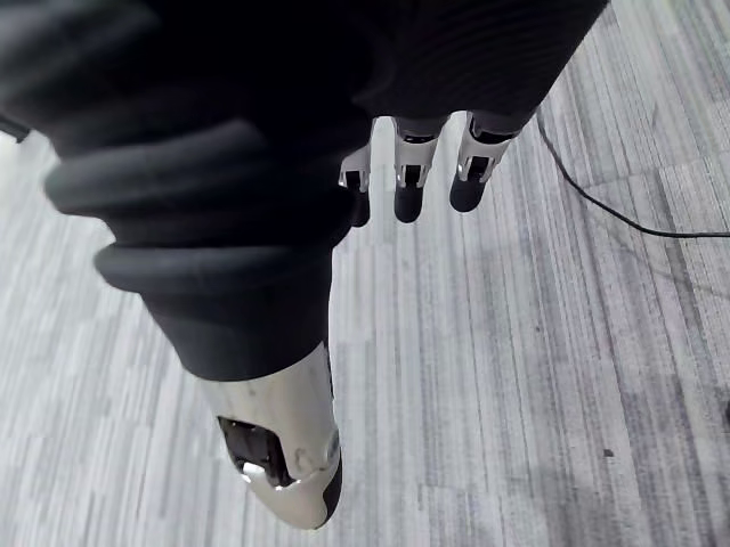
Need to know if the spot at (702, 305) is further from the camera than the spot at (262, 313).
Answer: yep
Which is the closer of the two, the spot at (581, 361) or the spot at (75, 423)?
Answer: the spot at (581, 361)
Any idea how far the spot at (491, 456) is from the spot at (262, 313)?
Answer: approximately 56.8 centimetres
